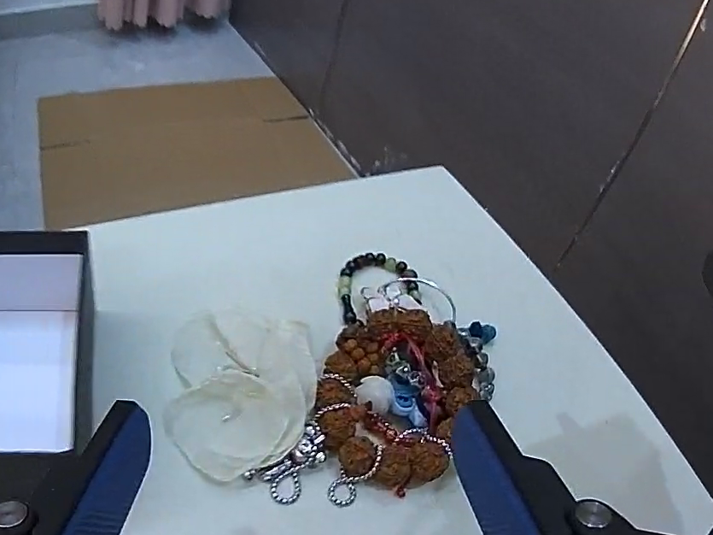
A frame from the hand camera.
Teleop here, how wide is the white cloth at pixel 248,371 so I can set the jaws (m)? Leave out the unit.
Answer: 0.062
How far does the camera sit from the white cloth at pixel 248,371 (m)? Leave out the unit.
Answer: 0.259
Between the white cloth at pixel 248,371 and the box at pixel 134,151, how far is it (m)? Leave out the unit.
Answer: 0.960
